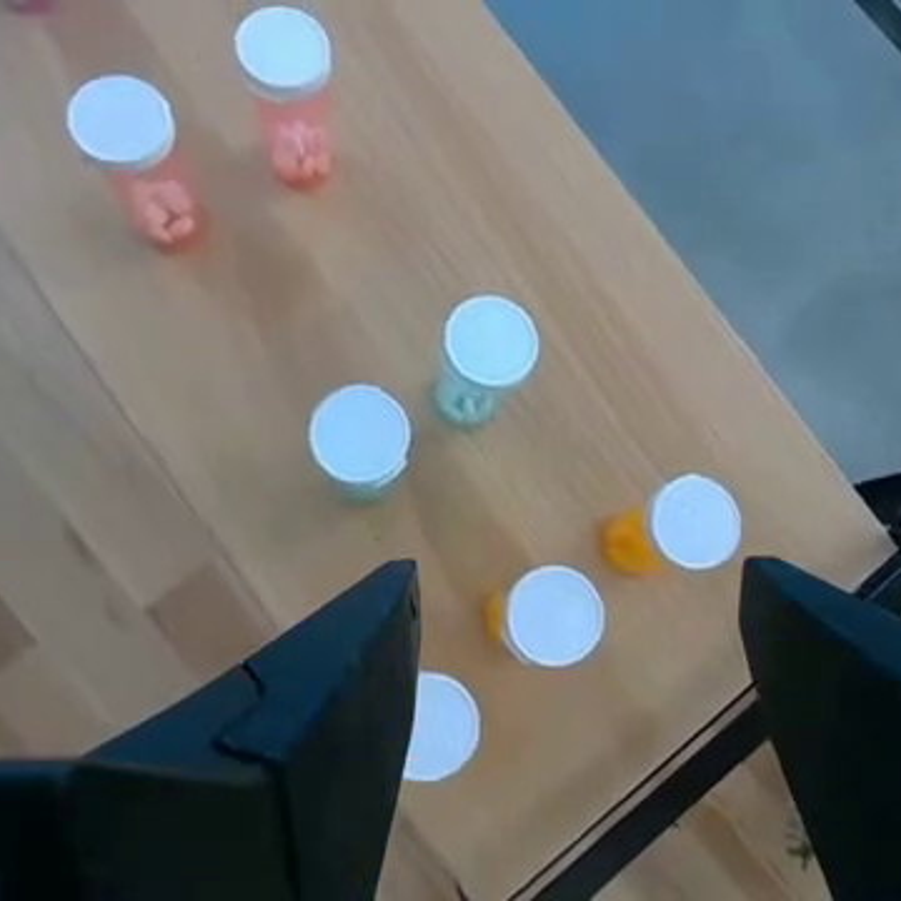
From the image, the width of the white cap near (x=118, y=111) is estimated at 2.7 centimeters.
